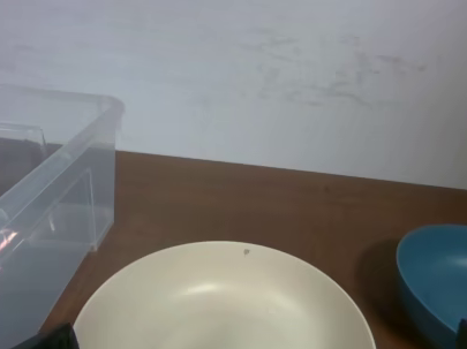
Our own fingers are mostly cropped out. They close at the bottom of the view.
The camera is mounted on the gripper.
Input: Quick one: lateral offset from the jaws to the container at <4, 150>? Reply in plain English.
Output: The left-right offset of the container at <4, 150> with respect to the end effector is 285 mm to the left.
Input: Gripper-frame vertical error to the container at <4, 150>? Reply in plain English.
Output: For the arm to point straight at the container at <4, 150>, its up/down shift in the gripper's own frame is 43 mm down.
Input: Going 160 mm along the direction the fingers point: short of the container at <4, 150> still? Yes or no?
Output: Yes
